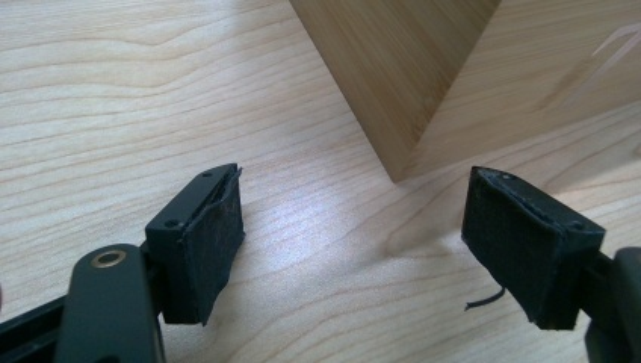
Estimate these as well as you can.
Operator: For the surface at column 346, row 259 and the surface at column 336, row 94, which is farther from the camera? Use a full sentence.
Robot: Given the surface at column 346, row 259 and the surface at column 336, row 94, the farther one from the lens is the surface at column 336, row 94.
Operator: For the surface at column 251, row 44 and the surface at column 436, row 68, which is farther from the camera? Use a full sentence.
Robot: Given the surface at column 251, row 44 and the surface at column 436, row 68, the farther one from the lens is the surface at column 251, row 44.
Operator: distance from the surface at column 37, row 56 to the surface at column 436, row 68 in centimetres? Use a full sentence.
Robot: The surface at column 37, row 56 and the surface at column 436, row 68 sit about 15.3 cm from each other.
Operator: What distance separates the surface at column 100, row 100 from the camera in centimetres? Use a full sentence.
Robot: The surface at column 100, row 100 lies at roughly 12.4 cm from the camera.
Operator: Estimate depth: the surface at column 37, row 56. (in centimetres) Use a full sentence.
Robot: From where the picture was taken, the surface at column 37, row 56 is about 13.1 cm away.
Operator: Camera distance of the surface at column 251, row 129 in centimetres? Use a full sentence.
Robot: The surface at column 251, row 129 lies at roughly 12.4 cm from the camera.
